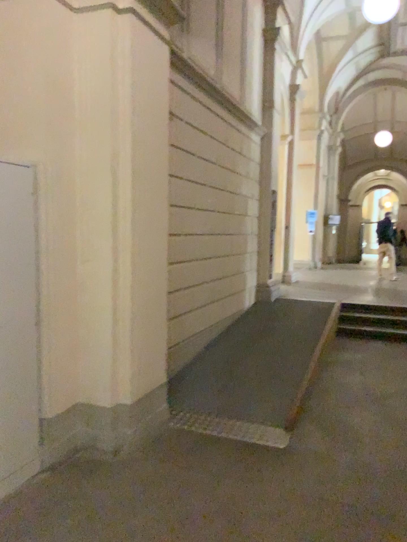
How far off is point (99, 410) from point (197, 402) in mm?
1046

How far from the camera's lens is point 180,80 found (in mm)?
4402

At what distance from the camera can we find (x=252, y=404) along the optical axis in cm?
384

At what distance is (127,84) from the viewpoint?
9.37ft

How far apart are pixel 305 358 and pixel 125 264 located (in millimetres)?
2767

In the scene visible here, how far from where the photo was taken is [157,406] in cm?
342

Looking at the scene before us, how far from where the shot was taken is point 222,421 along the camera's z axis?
353 cm

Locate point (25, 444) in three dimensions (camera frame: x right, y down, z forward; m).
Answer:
(-1.06, 1.04, 2.67)

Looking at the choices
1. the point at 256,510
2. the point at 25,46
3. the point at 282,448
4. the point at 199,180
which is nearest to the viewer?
the point at 256,510

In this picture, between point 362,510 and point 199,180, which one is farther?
point 199,180

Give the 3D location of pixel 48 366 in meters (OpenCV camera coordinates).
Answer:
(-0.96, 0.60, 2.78)

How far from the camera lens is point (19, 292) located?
257 cm

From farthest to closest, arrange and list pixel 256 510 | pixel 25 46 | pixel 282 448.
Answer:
pixel 282 448
pixel 25 46
pixel 256 510

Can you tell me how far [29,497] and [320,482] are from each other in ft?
5.56

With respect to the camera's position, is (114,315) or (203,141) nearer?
(114,315)

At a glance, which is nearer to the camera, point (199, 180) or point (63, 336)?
point (63, 336)

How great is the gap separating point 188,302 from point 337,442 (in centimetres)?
206

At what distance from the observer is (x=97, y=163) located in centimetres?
289

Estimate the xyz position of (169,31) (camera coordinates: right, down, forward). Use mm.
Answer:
(-319, -2180, 4121)

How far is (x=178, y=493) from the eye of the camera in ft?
8.52

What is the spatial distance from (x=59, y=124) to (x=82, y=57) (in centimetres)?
47

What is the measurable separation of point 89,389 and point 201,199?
2521 mm

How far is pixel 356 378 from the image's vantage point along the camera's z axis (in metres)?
4.57
